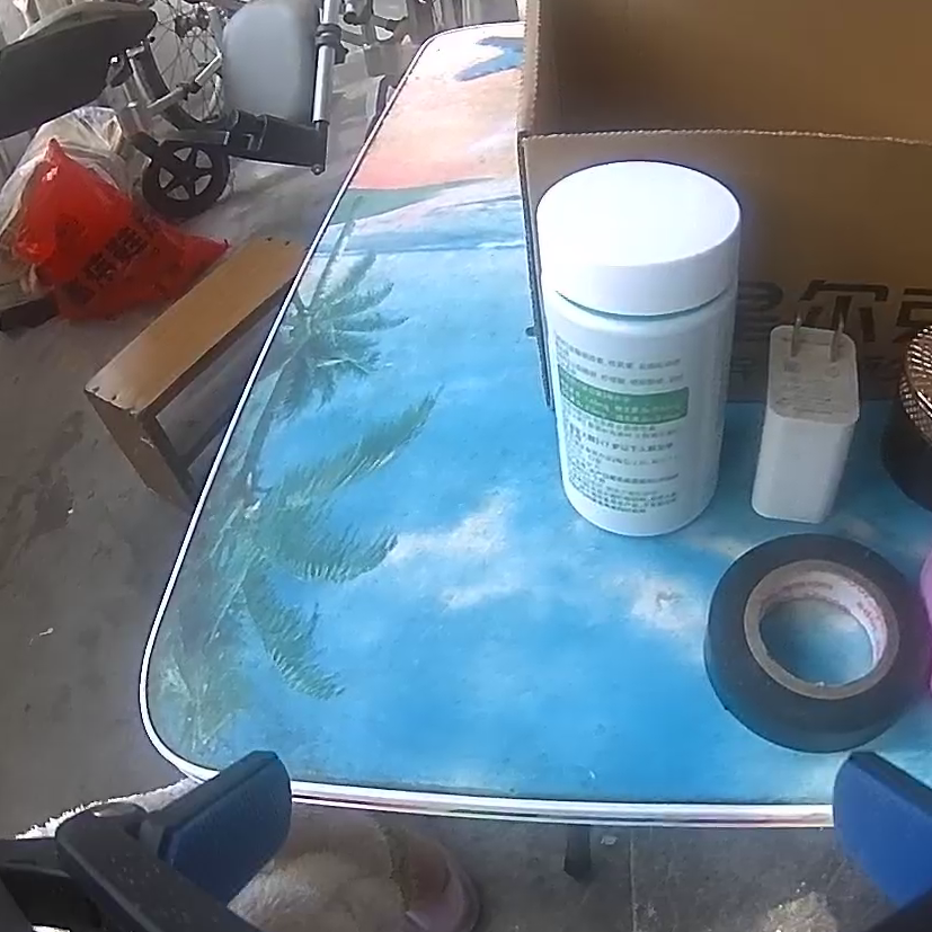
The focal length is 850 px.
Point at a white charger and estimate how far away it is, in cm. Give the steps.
Location: (807, 427)
Opposite edges: (763, 416), (854, 426)
Size in the image = √((854 - 763)² + (426 - 416)²) = 92 px
True size ≈ 2.8 cm
Distance = focal length · true size / size in the image = 850 · 2.8 / 92 = 25.9 cm
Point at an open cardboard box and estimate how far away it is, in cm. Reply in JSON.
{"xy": [893, 243], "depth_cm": 24.8}
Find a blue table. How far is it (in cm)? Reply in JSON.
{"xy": [500, 605], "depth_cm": 27.9}
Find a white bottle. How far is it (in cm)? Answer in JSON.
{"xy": [635, 357], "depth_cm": 21.7}
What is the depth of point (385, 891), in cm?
58.1
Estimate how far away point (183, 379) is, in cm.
81.6
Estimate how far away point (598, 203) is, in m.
0.21
